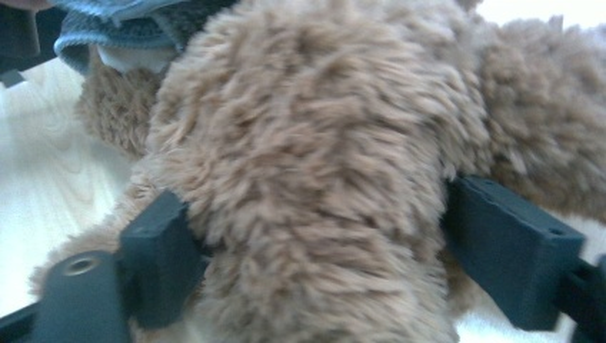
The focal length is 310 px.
**What is the depth value of the surface at (x=440, y=282)?**
7.7 cm

**How far is the surface at (x=232, y=283) from me, looking through this camera?**
7.3 cm

**Camera-to-surface at (x=363, y=139) range?**
7.3 cm

**How far is the surface at (x=247, y=52) from where the picture was taken?**
8.3 cm

**How far away from the viewer does the surface at (x=453, y=239) sit?**
8.4 cm

**At what distance from the camera does the surface at (x=410, y=305) appear?**
6.7 cm

**Measure how far the surface at (x=232, y=283) and the surface at (x=363, y=139) are from each other.**
4.6 cm

